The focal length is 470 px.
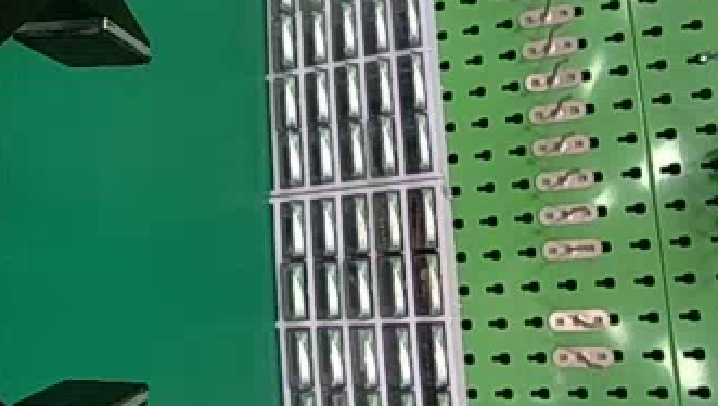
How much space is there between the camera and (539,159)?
0.681 metres

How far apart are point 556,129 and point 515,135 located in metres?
0.058

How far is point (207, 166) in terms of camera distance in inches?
19.47

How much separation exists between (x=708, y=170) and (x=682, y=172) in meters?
0.031

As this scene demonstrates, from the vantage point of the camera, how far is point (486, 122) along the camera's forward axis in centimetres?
72.1

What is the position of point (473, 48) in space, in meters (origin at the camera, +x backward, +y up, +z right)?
(-0.730, 0.238, 0.178)

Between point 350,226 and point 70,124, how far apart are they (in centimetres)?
33.2

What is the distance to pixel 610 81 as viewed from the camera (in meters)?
0.668

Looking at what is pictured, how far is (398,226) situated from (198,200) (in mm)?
229

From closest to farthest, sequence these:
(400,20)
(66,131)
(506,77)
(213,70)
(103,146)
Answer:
1. (66,131)
2. (103,146)
3. (213,70)
4. (400,20)
5. (506,77)

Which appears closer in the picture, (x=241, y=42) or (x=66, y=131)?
(x=66, y=131)

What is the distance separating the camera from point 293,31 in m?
0.642

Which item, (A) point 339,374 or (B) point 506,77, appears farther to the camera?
(B) point 506,77

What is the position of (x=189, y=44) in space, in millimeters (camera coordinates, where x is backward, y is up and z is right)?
(-486, 161, -172)

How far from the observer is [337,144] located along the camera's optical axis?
608 millimetres

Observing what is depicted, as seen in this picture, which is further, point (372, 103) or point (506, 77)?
point (506, 77)

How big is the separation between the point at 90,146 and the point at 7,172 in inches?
2.71

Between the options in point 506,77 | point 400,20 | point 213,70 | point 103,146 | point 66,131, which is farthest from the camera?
point 506,77

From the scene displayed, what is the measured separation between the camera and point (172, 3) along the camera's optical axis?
0.467 metres

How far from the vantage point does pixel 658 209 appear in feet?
2.064

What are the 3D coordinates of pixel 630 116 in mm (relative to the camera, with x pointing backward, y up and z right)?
(-655, 122, 383)

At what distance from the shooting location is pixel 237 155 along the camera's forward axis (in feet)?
1.837

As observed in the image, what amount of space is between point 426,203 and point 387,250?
2.94 inches
